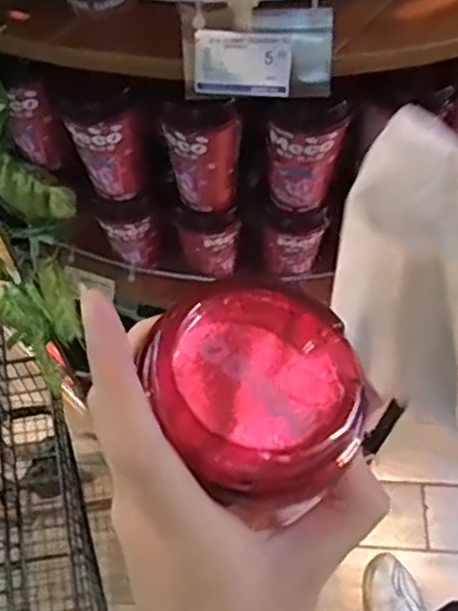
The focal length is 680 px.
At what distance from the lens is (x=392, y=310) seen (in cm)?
36.4

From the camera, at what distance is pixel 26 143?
0.645 meters

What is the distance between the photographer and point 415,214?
1.155 feet

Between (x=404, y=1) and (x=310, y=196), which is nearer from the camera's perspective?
(x=404, y=1)

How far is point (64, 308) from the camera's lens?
0.721m

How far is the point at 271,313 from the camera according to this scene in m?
0.258

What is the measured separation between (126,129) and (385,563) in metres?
1.200

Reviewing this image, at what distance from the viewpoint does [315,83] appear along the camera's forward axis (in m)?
0.465

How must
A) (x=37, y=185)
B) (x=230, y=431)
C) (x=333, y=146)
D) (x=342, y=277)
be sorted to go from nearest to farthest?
(x=230, y=431), (x=342, y=277), (x=333, y=146), (x=37, y=185)

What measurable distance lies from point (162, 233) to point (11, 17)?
291 mm

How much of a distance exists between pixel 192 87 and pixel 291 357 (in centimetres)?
28.2

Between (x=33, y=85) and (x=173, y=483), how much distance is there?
464 mm

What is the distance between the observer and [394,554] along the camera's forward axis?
4.937ft

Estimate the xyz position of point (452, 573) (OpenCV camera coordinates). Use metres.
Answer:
(0.479, 0.573, 1.504)

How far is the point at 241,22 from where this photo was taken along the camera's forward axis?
0.451m

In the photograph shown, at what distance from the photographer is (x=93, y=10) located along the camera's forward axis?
47.7 centimetres

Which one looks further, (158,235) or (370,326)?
(158,235)

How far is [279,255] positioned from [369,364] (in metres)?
0.366

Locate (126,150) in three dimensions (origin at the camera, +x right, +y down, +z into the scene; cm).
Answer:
(-9.1, -13.8, 59.9)

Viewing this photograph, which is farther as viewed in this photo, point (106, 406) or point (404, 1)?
point (404, 1)

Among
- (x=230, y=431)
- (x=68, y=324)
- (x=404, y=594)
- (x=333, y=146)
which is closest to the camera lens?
(x=230, y=431)

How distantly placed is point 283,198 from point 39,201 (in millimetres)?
236

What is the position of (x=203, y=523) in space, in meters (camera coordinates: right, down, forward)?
(-0.008, 0.068, 0.217)
